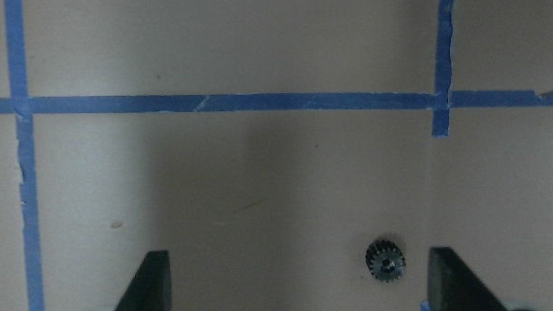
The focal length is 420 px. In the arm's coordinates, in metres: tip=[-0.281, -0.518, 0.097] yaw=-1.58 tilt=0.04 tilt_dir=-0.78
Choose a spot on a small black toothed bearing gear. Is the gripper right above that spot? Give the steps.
Small black toothed bearing gear: at (385, 259)
Going straight down, the gripper lands at: (281, 189)
Error right in the image: about 0.061 m
Error up in the image: about -0.044 m
Image right, in the arm's axes = (cos(yaw), sin(yaw)) = (cos(-1.58), sin(-1.58)) = (-0.009, -1.000)
Image up, in the arm's axes = (-sin(yaw), cos(yaw)) = (1.000, -0.009)
Move = error right * image right + error up * image up = 0.061 * (-0.009, -1.000) + (-0.044) * (1.000, -0.009) = (-0.045, -0.061) m
Target = tip + move = (-0.281, -0.518) + (-0.045, -0.061) = (-0.326, -0.579) m
Length of the move = sqrt((-0.045)^2 + (-0.061)^2) = 0.076 m
Lined up (within 0.02 m)? 0.076 >= 0.02, so no
